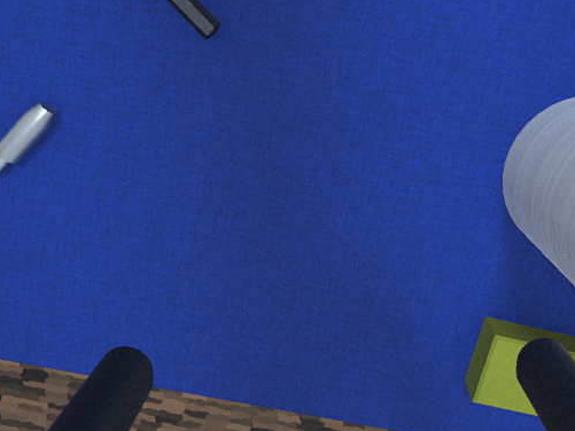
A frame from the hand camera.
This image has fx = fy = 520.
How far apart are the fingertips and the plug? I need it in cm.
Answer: 19.7 cm
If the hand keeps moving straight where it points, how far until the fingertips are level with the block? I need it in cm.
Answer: 13.4 cm
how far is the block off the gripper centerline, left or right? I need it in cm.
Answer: right by 7.5 cm
